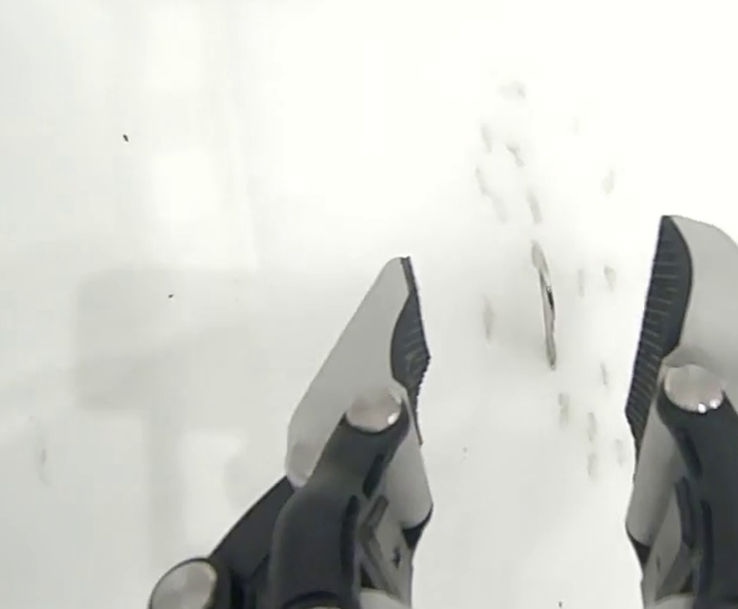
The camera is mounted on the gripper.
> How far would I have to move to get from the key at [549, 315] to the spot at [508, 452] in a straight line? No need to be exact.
41 millimeters.
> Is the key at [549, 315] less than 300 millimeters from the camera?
Yes.
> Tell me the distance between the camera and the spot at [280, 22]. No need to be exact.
163 millimeters.
